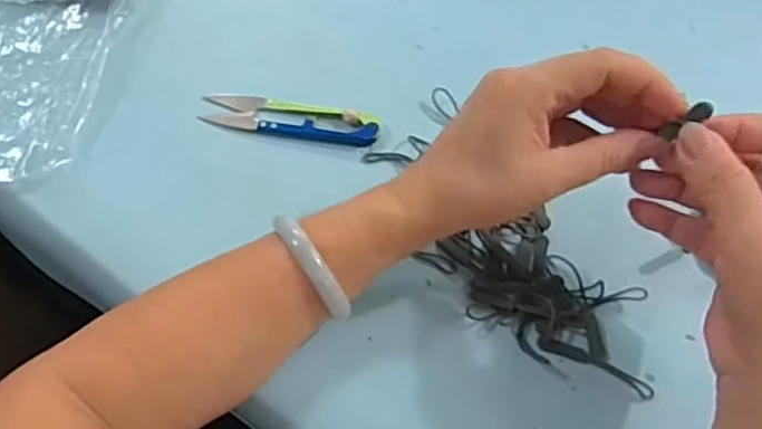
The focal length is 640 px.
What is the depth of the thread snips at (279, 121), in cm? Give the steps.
Edges: (205, 104), (379, 130)
Real size ≈ 11.9 cm
Size in pixels = √((379 − 205)² + (130 − 104)²) = 176 px
Distance = focal length × real size ÷ size in pixels = 640 × 11.9 ÷ 176 = 43.3 cm
